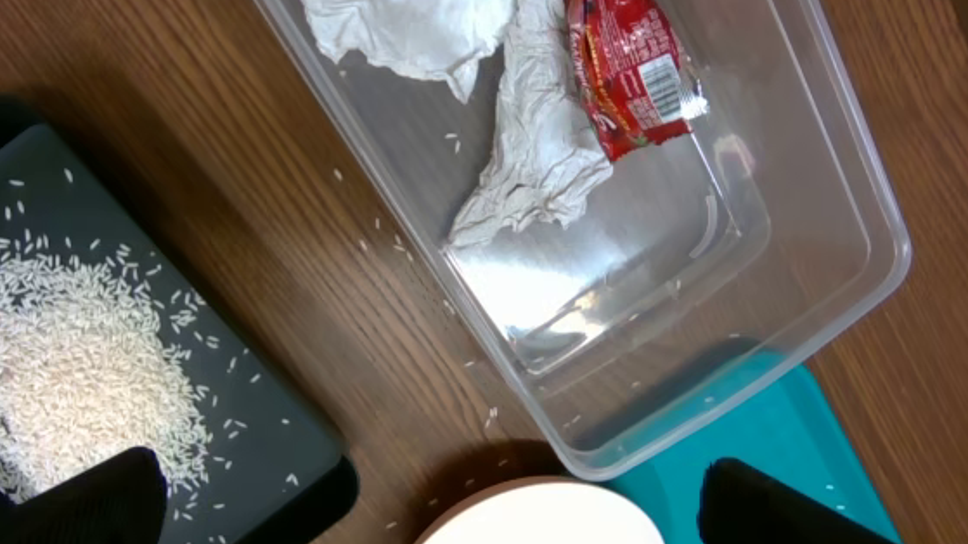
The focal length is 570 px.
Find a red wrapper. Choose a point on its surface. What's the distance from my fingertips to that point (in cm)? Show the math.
Where the fingertips would meet: at (429, 479), depth ~ 9.5 cm
Red wrapper: at (638, 87), depth ~ 28.4 cm
Ahead = object depth - fingertip depth = 28.4 - 9.5 = 18.9 cm
Right of the fingertips ~ 10.4 cm
Down from the fingertips ~ -13.2 cm
Distance = sqrt(ahead**2 + right**2 + down**2) = sqrt(18.9**2 + 10.4**2 + (-13.2)**2) = 25.3 cm
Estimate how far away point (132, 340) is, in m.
0.308
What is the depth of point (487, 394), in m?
0.348
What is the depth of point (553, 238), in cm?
33.0
